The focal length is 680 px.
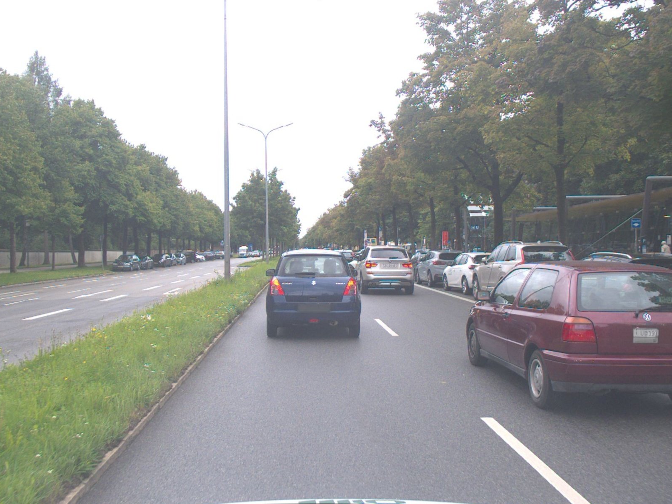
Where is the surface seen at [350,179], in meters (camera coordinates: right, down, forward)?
(1.60, -7.55, 74.60)

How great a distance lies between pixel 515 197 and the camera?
33.1 meters

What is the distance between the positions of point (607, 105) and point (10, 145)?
3042 centimetres

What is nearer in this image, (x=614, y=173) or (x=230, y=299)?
(x=230, y=299)

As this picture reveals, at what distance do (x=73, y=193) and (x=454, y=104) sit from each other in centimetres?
3532

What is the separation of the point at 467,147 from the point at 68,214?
35.5 metres

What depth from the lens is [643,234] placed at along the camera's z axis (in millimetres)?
31632

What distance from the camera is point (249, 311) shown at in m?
16.6

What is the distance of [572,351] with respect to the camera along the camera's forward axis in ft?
19.8

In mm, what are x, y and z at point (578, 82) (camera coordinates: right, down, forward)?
(5511, -3666, 15564)

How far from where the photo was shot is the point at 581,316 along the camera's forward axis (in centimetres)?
611

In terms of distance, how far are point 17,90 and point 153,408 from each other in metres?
36.7

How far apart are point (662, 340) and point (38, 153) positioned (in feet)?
126

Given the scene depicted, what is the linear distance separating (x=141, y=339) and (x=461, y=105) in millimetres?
25500

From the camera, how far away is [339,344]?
36.5 ft

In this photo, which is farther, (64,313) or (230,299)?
(64,313)

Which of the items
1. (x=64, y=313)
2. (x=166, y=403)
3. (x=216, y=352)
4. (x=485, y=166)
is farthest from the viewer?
(x=485, y=166)

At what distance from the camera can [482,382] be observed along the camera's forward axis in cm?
807

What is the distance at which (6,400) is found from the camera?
5557 mm

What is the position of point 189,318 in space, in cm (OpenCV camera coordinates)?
(-245, 107, 1130)

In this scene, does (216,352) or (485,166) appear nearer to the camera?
(216,352)

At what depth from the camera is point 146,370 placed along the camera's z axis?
712 cm

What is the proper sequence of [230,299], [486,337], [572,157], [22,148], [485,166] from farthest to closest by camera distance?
[22,148], [485,166], [572,157], [230,299], [486,337]
